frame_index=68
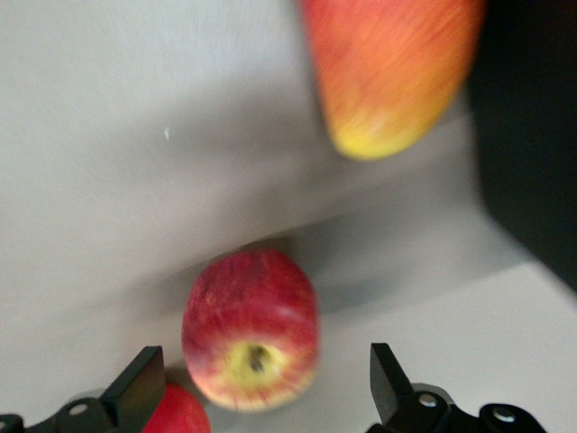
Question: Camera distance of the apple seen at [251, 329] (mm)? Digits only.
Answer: 149

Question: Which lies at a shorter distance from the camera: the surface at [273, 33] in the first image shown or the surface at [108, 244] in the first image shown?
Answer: surface at [273, 33] in the first image shown

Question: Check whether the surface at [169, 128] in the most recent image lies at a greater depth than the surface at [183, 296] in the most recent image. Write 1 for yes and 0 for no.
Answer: 0

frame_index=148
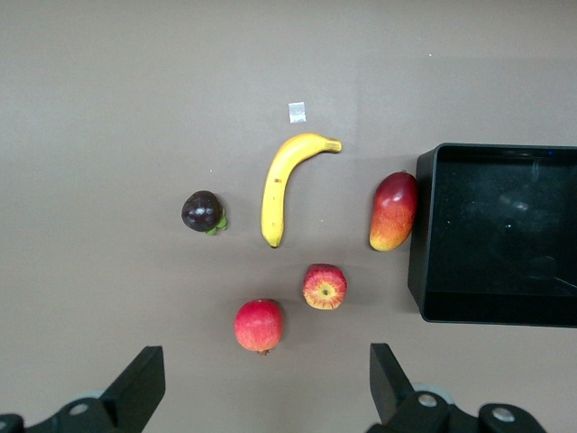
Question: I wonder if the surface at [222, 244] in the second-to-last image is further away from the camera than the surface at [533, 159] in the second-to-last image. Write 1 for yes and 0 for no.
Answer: 1

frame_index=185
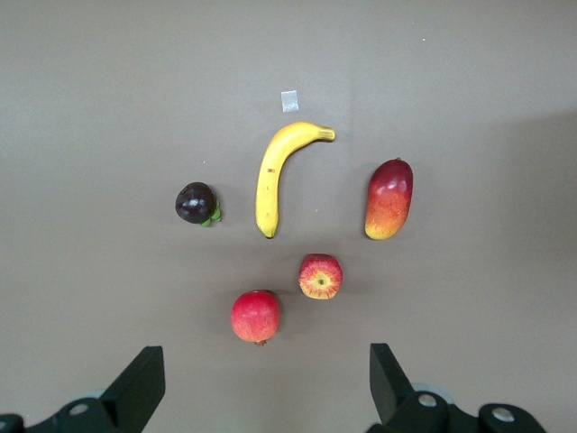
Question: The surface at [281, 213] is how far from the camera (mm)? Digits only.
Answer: 560

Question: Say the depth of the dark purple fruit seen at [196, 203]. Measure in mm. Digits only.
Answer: 505

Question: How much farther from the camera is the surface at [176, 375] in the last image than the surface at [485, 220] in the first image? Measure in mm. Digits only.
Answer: 413

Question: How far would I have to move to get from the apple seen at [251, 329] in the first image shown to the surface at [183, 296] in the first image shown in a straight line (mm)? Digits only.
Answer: 77

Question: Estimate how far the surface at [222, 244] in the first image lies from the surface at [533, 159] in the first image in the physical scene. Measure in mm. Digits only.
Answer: 151

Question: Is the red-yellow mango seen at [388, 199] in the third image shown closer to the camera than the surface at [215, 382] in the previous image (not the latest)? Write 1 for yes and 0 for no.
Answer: 1

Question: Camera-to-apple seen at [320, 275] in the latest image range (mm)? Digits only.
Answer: 513

